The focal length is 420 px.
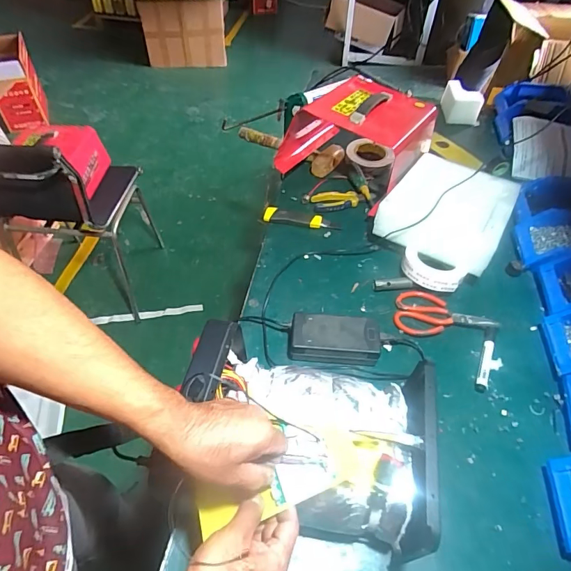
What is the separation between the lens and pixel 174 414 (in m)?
0.387

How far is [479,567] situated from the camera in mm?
536

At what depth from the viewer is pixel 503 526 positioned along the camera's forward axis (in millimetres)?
564

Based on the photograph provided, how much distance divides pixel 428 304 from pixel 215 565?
0.577m

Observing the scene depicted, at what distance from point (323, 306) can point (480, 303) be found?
296 mm

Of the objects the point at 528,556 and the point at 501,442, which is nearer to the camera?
the point at 528,556

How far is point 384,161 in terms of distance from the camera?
3.485 feet

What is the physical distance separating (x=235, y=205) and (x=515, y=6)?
132.6 cm

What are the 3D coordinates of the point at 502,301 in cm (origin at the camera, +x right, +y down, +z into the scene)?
(41.0, 3.1, 79.2)

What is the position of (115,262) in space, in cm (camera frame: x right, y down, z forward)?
(-74.3, -9.9, 182.7)

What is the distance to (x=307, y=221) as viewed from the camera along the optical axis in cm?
92.0

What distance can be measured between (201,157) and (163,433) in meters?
2.029

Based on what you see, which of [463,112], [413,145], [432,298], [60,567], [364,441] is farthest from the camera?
[463,112]

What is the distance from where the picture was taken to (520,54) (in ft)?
5.011

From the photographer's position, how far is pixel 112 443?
55.7cm

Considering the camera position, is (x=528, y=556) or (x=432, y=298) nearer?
(x=528, y=556)

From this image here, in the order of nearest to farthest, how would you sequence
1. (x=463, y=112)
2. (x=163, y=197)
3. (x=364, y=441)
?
(x=364, y=441), (x=463, y=112), (x=163, y=197)

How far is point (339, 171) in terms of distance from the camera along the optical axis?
3.452ft

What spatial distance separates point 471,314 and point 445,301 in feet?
0.169

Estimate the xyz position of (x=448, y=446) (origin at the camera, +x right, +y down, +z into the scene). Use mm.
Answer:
(248, 243, 635)

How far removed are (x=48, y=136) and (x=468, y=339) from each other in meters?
1.353

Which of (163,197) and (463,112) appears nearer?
(463,112)

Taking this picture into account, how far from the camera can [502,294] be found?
0.808 m
